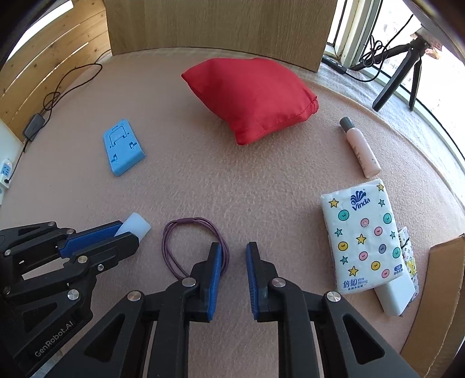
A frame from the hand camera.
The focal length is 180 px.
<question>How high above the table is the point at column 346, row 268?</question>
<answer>approximately 2.5 centimetres</answer>
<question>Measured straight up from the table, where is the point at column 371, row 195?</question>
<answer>approximately 3.9 centimetres</answer>
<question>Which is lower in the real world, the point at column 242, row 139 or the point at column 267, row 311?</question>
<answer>the point at column 242, row 139</answer>
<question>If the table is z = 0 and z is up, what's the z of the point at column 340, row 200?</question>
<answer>approximately 2.8 centimetres</answer>
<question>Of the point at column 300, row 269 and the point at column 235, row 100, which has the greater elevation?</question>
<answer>the point at column 235, row 100</answer>
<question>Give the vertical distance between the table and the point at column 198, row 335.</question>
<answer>approximately 0.0 centimetres</answer>
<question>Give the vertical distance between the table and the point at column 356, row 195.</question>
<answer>approximately 3.4 centimetres</answer>
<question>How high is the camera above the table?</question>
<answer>approximately 13.0 centimetres</answer>
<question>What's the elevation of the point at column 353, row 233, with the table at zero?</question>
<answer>approximately 2.9 centimetres</answer>
